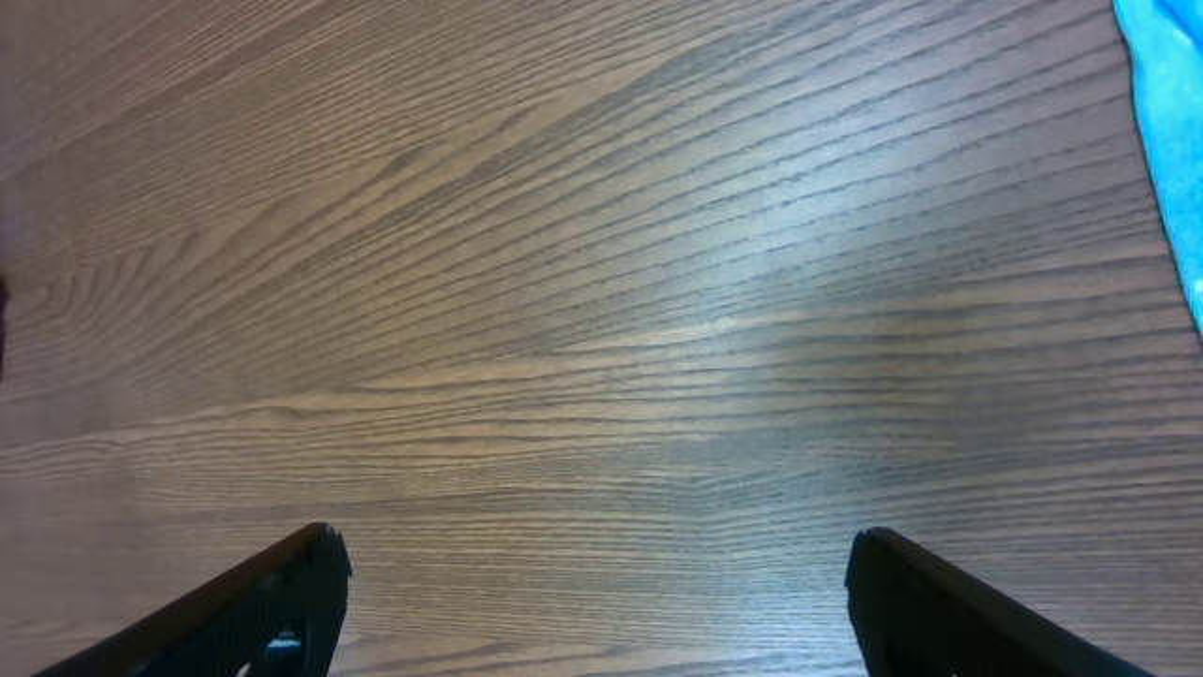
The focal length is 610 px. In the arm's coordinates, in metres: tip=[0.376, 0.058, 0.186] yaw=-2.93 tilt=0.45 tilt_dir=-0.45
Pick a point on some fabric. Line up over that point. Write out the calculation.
Fabric: pixel (1155, 44)
Spot straight below the gripper: (753, 350)
Gap right in the image ≈ 0.129 m
Gap up in the image ≈ 0.114 m
Image right, in the arm's axes = (cos(yaw), sin(yaw)) = (cos(-2.93), sin(-2.93)) = (-0.978, -0.210)
Image up, in the arm's axes = (-sin(yaw), cos(yaw)) = (0.210, -0.978)
Move = gap right × image right + gap up × image up = 0.129 × (-0.978, -0.210) + 0.114 × (0.210, -0.978) = (-0.102, -0.139) m
Goal = tip + move = (0.376, 0.058) + (-0.102, -0.139) = (0.274, -0.081) m
Length of the move = √((-0.102)² + (-0.139)²) = 0.172 m
Lined up before moving (within 0.02 m)? 0.172 ≥ 0.02, so no
